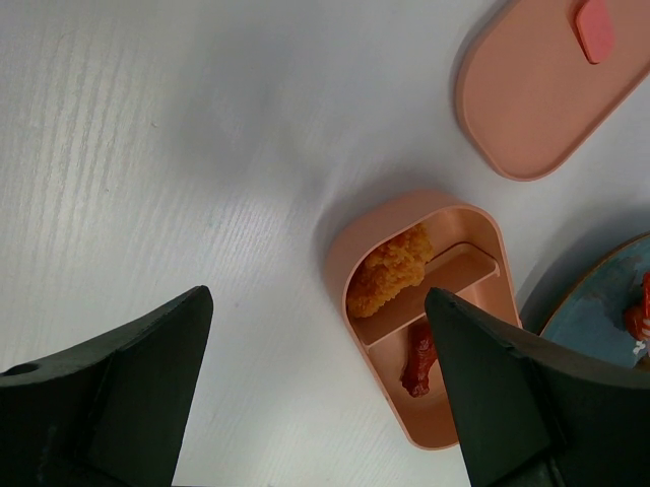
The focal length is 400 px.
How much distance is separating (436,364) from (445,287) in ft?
0.287

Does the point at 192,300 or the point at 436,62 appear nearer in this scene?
the point at 192,300

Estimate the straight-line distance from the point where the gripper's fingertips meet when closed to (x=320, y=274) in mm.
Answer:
99

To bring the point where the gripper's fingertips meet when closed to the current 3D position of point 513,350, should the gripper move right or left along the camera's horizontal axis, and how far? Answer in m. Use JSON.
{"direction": "right", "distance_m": 0.043}

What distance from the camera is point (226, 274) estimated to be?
0.229 meters

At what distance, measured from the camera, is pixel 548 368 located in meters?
0.074

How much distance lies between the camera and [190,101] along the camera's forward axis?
0.617 feet

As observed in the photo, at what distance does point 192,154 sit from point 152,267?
6.6cm

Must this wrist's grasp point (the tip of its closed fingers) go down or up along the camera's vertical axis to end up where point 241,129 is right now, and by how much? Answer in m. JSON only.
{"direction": "up", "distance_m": 0.079}

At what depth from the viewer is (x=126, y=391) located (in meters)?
0.085

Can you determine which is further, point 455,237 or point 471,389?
point 455,237

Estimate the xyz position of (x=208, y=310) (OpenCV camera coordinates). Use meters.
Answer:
(-0.043, 0.023, 0.145)

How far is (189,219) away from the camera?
0.210 meters

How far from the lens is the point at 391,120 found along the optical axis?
221 millimetres

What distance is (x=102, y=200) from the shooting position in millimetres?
194

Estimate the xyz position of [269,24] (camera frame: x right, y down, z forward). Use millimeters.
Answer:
(-27, -105, 185)

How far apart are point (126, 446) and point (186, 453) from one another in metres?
0.219

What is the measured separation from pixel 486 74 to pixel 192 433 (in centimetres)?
29.3

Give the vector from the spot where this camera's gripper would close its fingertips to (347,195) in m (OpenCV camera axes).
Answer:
(0.014, -0.050, 0.083)

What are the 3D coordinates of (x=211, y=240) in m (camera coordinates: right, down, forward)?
(-0.063, -0.003, 0.218)

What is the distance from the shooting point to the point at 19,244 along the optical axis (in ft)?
0.625

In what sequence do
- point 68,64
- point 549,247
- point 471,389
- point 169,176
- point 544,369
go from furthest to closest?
1. point 549,247
2. point 169,176
3. point 68,64
4. point 471,389
5. point 544,369

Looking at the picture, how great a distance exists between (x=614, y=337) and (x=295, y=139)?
345mm

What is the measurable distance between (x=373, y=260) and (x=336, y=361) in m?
0.096

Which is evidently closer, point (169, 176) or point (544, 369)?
point (544, 369)

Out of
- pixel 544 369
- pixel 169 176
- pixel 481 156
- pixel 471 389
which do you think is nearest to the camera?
pixel 544 369

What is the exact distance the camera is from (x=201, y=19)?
17.6 cm
